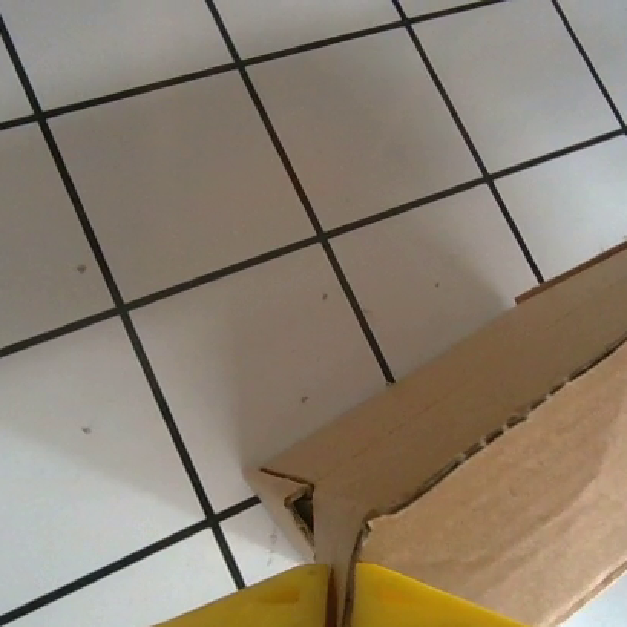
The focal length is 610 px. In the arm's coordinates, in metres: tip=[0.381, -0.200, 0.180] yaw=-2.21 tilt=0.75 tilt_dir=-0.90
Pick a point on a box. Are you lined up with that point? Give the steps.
Box: pixel (537, 459)
Where the gripper would land if lowered vertically: (235, 552)
Offset right in the image ≈ 0.043 m
Offset up in the image ≈ 0.022 m
Image right, in the arm's axes = (cos(yaw), sin(yaw)) = (cos(-2.21), sin(-2.21)) = (-0.597, -0.803)
Image up, in the arm's axes = (-sin(yaw), cos(yaw)) = (0.803, -0.597)
Move = offset right * image right + offset up * image up = 0.043 * (-0.597, -0.803) + 0.022 * (0.803, -0.597) = (-0.008, -0.048) m
New position = tip + move = (0.381, -0.200) + (-0.008, -0.048) = (0.373, -0.248) m
Distance to move = sqrt((-0.008)^2 + (-0.048)^2) = 0.049 m
Lined up (within 0.02 m)? 0.049 >= 0.02, so no
